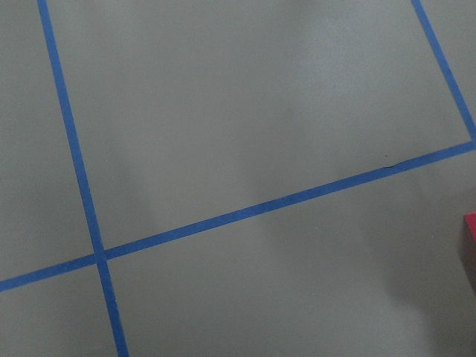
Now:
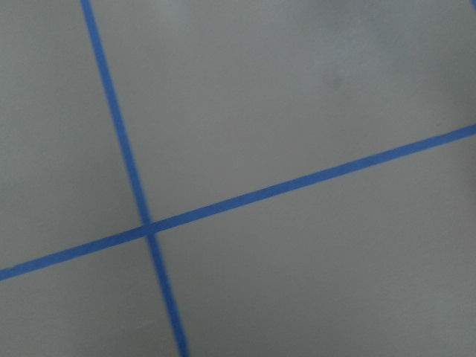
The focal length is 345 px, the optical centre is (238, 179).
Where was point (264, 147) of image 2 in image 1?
[213, 179]
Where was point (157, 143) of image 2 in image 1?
[110, 173]
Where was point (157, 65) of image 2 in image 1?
[113, 97]
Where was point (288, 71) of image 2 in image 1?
[239, 105]
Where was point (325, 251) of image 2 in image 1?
[267, 280]
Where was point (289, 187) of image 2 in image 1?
[236, 218]
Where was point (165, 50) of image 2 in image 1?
[122, 83]
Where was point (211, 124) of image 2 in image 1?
[163, 156]
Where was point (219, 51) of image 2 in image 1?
[173, 85]
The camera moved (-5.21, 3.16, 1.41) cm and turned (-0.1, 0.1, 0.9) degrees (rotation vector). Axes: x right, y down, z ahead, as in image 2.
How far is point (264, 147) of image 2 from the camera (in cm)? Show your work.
Match in image 1: (213, 179)
Lens distortion: small
Corrected for the turn = (213, 179) rotated by (0.1, -0.1, -0.9) degrees = (212, 179)
Disparity in x = 212 - 264 = -52 px
Pixels from centre = 212 - 238 = -26 px
Depth = (focal length * move right - pixels from centre * move ahead) / disparity = (345 * (-5.21) - (-26) * 1.41) / (-52) = (-1797.45 - (-36.66)) / (-52) = -1760.79 / (-52) = 33.9 cm
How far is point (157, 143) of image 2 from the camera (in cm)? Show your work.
Match in image 1: (110, 173)
Lens distortion: small
Corrected for the turn = (110, 173) rotated by (0.1, -0.1, -0.9) degrees = (109, 174)
Disparity in x = 109 - 157 = -48 px
Pixels from centre = 109 - 238 = -129 px
Depth = (focal length * move right - pixels from centre * move ahead) / disparity = (345 * (-5.21) - (-129) * 1.41) / (-48) = (-1797.45 - (-181.89)) / (-48) = -1615.56 / (-48) = 33.7 cm
